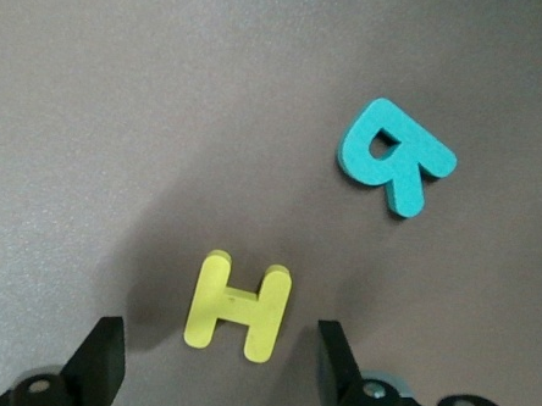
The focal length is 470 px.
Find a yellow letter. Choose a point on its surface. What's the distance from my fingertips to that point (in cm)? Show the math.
Where the fingertips would meet: at (219, 354), depth ≈ 16.4 cm
Yellow letter: at (216, 301), depth ≈ 15.1 cm
Ahead = object depth - fingertip depth = 15.1 - 16.4 = -1.3 cm
Right of the fingertips ≈ 0.0 cm
Down from the fingertips ≈ -2.2 cm
Straight-line distance = sqrt(ahead^2 + right^2 + down^2) = sqrt((-1.3)^2 + 0.0^2 + (-2.2)^2) = 2.6 cm
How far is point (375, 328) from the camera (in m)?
0.161
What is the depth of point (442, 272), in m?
0.159
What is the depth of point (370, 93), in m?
0.152
